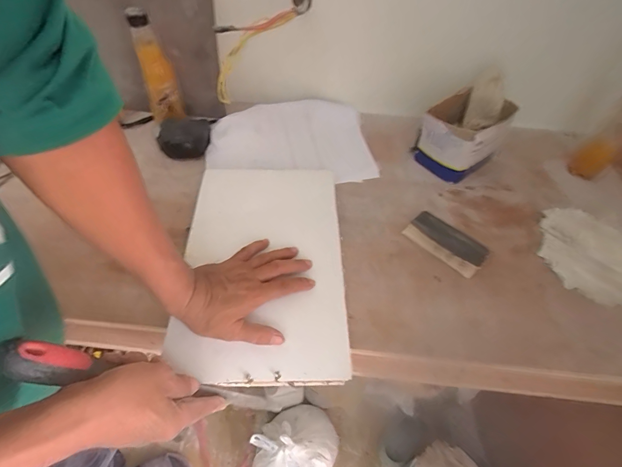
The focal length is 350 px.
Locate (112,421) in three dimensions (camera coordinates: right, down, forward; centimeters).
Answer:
(-14.6, 13.9, 26.2)

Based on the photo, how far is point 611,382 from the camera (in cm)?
43.7

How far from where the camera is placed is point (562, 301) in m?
0.477

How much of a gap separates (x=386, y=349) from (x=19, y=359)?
352mm

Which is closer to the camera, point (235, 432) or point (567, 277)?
point (567, 277)

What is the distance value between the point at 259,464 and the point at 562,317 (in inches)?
33.00

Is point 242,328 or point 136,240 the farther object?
point 242,328

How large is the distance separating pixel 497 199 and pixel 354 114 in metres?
0.297

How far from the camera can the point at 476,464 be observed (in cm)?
83.2

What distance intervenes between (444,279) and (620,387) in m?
0.249

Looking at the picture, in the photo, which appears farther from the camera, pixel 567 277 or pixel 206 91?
pixel 206 91

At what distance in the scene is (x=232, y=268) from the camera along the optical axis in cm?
43.5

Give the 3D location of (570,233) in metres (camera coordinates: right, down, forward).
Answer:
(0.394, 0.000, 0.538)

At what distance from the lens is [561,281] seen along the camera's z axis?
19.59 inches

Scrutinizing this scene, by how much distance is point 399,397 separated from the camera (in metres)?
0.857

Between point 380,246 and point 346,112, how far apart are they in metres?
0.299

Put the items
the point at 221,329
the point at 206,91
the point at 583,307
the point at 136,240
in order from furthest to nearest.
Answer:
the point at 206,91
the point at 583,307
the point at 221,329
the point at 136,240

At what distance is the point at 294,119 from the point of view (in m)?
0.674

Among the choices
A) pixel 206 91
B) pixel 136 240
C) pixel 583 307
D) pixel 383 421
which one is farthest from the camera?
pixel 383 421

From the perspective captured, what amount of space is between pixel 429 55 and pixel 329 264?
358mm

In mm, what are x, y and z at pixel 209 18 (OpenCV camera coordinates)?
(-165, -350, 578)

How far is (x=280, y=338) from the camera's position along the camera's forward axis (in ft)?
1.330

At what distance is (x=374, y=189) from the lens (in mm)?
594
